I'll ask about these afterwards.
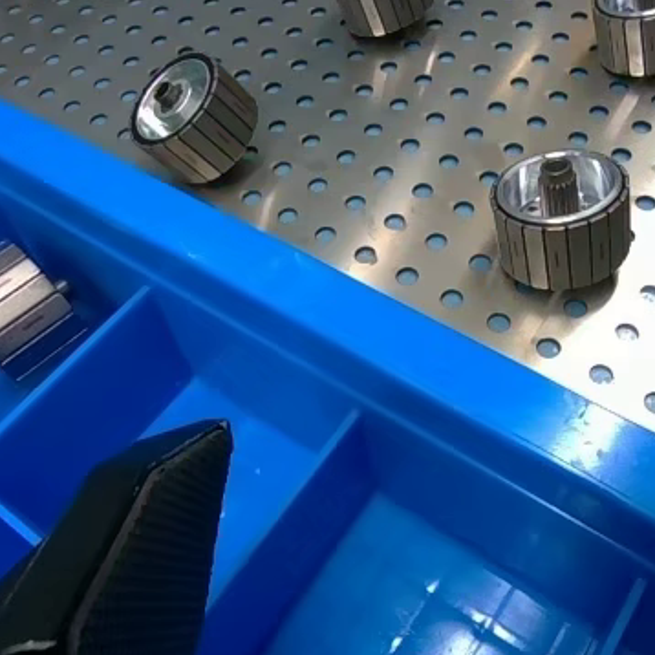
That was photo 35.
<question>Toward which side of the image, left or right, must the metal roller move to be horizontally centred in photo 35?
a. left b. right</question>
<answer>a. left</answer>
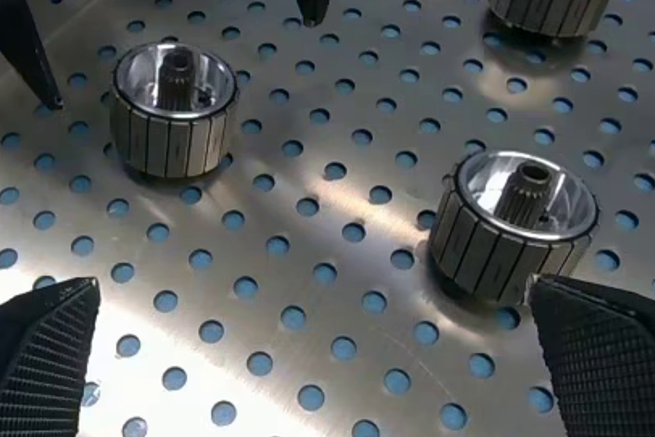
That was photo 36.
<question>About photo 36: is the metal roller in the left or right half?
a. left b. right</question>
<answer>a. left</answer>
